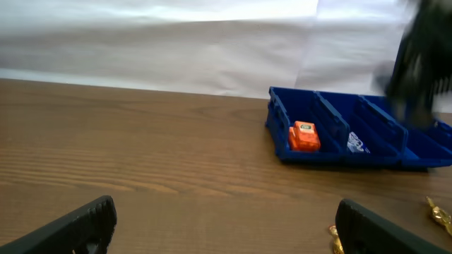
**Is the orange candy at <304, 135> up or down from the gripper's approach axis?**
down

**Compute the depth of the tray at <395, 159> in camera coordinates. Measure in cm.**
37.4

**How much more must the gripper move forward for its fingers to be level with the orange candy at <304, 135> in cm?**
28.3

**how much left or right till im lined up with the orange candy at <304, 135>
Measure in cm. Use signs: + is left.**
-12.6

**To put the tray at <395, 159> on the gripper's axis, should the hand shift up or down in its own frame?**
down

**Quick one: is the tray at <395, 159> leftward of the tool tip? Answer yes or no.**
No

